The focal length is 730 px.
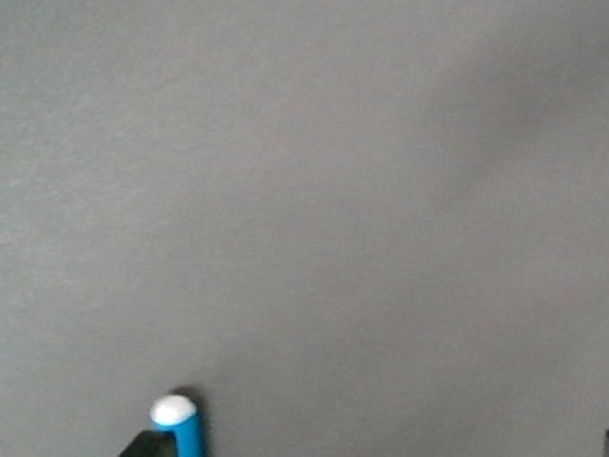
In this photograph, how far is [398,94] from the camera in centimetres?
25.9

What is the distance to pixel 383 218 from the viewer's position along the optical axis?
0.28 m

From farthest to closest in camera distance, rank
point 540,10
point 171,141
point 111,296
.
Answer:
point 111,296, point 171,141, point 540,10

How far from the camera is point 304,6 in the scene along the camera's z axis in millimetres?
252

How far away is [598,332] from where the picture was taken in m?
0.28

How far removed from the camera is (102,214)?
0.29m

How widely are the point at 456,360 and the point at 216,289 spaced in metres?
0.10

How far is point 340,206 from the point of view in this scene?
27.6 cm

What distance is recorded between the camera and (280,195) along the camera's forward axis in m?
0.28

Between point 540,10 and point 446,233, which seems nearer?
point 540,10

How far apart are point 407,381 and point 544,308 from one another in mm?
64

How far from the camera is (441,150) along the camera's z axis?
0.868 feet

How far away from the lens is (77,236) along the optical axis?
0.29 meters

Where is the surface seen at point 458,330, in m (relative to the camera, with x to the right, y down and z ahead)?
(0.062, 0.041, 0.289)

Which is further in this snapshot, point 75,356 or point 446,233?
point 75,356

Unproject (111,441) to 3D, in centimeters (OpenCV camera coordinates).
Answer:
(-7.8, 8.8, 32.0)

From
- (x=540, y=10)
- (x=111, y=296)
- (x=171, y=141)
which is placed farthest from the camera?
(x=111, y=296)

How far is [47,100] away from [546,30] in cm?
17.9

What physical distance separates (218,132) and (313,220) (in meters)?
0.05

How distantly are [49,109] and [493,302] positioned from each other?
18.0 centimetres

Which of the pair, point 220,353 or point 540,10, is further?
point 220,353

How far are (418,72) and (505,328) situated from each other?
0.359ft

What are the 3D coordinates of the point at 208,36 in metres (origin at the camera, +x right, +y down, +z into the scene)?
(-0.032, -0.067, 0.259)
